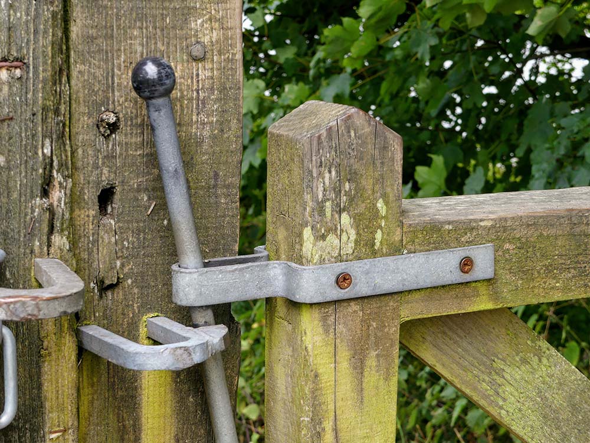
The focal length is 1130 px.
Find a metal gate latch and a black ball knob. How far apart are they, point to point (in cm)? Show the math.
Metal gate latch: at (328, 277), depth ≈ 93.0 cm
Black ball knob: at (153, 78), depth ≈ 86.5 cm
Gap across the image ≈ 20.7 cm
Depth gap = 93.0 − 86.5 = 6.5 cm
Total distance = √(gap across the image² + depth gap²) = √(20.7² + 6.5²) = 21.7 cm
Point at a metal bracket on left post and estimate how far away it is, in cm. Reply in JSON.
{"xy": [156, 355], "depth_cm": 84.1}
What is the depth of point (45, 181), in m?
0.891
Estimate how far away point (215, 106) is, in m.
0.939
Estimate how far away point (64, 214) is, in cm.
89.8
